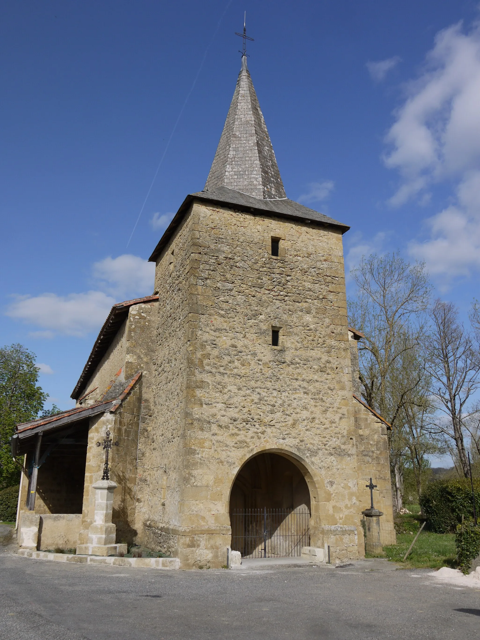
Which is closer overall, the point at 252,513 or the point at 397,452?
the point at 252,513

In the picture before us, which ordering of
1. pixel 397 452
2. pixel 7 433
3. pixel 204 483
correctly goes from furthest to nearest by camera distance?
pixel 7 433
pixel 397 452
pixel 204 483

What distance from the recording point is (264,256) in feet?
39.8

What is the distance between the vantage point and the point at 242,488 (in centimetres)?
1442

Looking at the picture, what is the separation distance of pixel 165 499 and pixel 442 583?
5508mm

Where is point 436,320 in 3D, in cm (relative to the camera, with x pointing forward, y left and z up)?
(2330, -902, 0)

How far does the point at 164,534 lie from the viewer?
33.7 feet

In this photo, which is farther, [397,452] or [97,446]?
[397,452]

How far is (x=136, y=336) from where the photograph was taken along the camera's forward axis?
13219 mm

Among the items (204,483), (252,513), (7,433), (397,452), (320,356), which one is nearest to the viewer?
(204,483)

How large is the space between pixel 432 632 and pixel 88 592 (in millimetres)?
4293

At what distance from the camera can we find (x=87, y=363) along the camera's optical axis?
1888cm

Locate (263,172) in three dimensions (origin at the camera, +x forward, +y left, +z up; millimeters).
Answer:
(14000, -650, 4074)

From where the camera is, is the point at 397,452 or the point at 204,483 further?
the point at 397,452

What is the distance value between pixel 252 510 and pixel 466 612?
852 cm

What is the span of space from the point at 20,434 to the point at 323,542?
6.98m

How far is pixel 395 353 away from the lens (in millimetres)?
21516

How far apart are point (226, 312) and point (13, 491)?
1688 cm

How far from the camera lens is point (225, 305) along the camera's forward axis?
1127cm

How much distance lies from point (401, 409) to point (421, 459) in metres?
3.36

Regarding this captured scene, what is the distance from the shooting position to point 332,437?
37.7 feet

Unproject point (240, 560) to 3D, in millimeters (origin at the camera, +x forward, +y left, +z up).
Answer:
(9789, -11, -4639)

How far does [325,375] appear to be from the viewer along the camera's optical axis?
11852 mm
